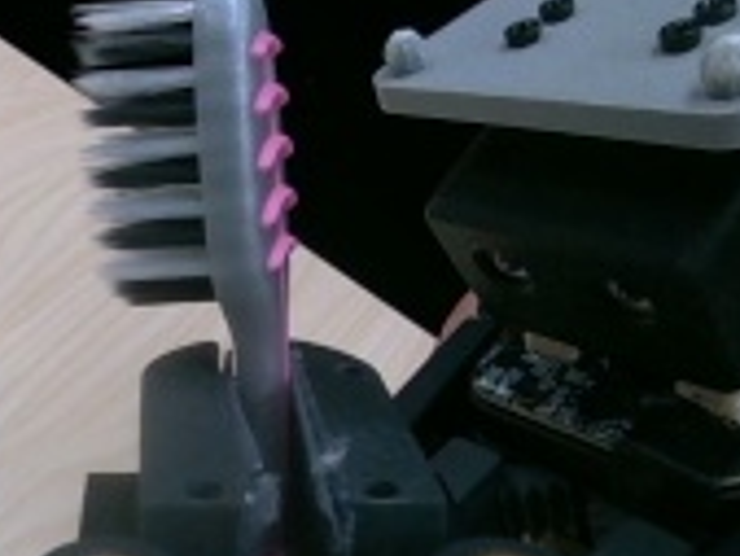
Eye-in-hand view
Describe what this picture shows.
A dark gripper holds a grey and pink toothbrush upright beside a black device with an exposed circuit board and a grey plate on top, with a light wood-grain surface behind.
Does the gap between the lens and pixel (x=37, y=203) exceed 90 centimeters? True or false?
False.
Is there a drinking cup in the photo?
No, there is no drinking cup in view.
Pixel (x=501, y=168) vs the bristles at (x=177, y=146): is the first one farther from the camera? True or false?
True.
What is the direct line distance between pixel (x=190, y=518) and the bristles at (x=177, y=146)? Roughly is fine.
Around 3 centimeters.
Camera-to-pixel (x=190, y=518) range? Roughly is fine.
Around 8 centimeters.
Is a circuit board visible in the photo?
Yes, part of a circuit board is visible on the right.
